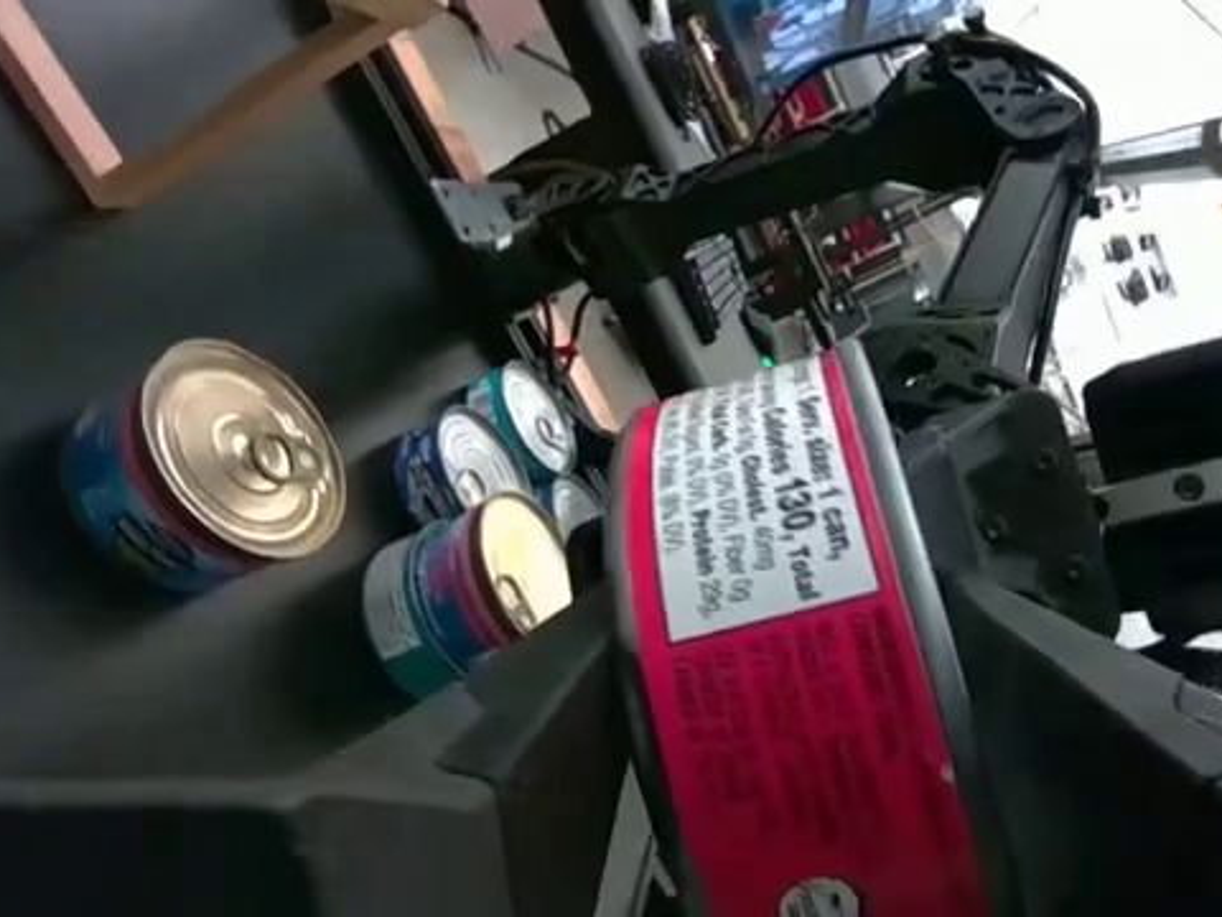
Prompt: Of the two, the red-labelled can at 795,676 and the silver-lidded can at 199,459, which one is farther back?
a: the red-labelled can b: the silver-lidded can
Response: b

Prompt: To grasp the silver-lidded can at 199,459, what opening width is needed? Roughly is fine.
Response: 4 inches

